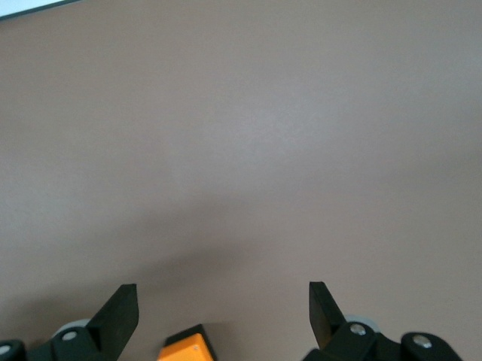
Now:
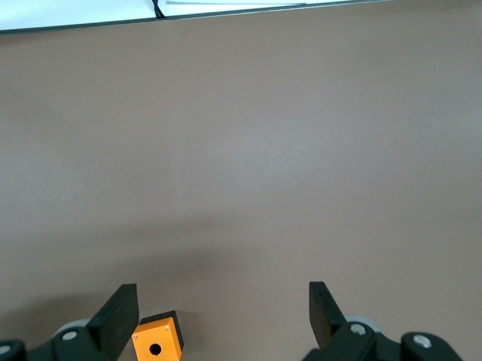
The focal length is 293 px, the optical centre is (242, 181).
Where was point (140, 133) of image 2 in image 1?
[125, 129]
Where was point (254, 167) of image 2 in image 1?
[264, 147]
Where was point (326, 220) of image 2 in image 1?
[357, 195]
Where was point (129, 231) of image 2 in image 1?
[134, 244]
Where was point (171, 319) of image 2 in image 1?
[199, 335]
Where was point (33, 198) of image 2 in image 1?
[17, 224]
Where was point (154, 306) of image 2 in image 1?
[177, 321]
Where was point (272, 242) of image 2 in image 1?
[299, 230]
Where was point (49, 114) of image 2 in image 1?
[15, 125]
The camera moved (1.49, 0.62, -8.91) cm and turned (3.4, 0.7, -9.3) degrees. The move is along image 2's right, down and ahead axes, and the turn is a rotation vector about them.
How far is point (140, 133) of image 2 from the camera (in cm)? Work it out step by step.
In image 1: (125, 129)
Lens distortion: small
Without the rotation = (125, 129) rotated by (-3.4, -0.7, 9.3) degrees = (131, 128)
Disparity in x = 131 - 140 = -9 px, too small to triangulate
Estimated depth ≈ 59.3 cm
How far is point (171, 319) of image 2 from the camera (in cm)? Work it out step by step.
In image 1: (199, 335)
Lens distortion: small
Without the rotation = (199, 335) rotated by (-3.4, -0.7, 9.3) degrees = (167, 349)
Disparity in y = 349 - 319 = 30 px
Pixels from centre = 349 - 181 = 168 px
Depth = (focal length · move down - pixels from centre · move ahead) / disparity = (293 · 0.62 - 168 · (-8.91)) / 30 = (181.66 - (-1496.88)) / 30 = 1678.54 / 30 = 56.0 cm
